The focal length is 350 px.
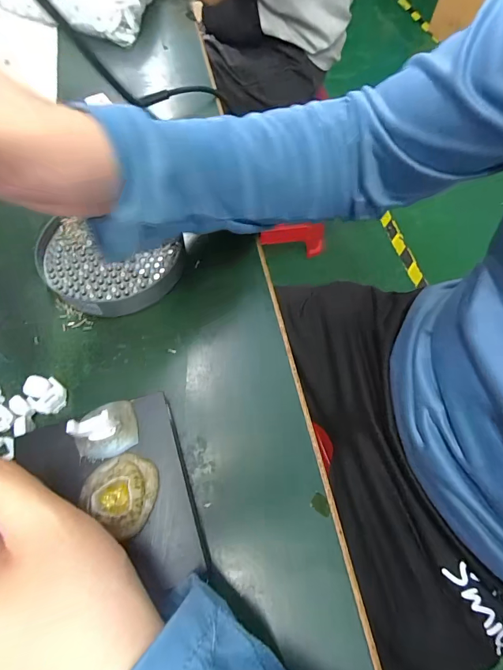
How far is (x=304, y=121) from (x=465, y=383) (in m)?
0.259

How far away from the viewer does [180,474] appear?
0.209 metres

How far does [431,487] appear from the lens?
34.8 cm

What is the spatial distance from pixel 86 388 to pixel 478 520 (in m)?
0.348

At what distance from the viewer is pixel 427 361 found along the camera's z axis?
36.5cm

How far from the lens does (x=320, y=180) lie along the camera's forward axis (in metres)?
0.275

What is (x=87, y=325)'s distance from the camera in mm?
268

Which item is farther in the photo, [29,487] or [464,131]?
[464,131]

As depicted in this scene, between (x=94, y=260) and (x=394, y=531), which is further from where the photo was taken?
(x=394, y=531)

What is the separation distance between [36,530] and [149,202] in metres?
0.165

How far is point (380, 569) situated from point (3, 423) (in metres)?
0.358

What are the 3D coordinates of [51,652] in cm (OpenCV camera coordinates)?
(-6.6, 10.4, 11.5)

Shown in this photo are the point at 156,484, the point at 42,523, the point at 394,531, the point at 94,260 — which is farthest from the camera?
the point at 394,531

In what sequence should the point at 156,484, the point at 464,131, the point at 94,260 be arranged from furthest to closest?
1. the point at 94,260
2. the point at 464,131
3. the point at 156,484

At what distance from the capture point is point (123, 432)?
20.6 centimetres

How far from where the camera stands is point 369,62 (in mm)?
2121

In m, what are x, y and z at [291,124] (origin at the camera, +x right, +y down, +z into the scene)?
(0.029, -0.157, 0.263)

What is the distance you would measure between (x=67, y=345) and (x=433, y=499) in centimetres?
36.2

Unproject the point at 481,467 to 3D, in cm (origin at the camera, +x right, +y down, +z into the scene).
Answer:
(19.0, 11.0, 29.8)

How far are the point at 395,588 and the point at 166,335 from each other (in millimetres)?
320

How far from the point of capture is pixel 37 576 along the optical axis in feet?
0.404

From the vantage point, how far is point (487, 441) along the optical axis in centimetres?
29.3
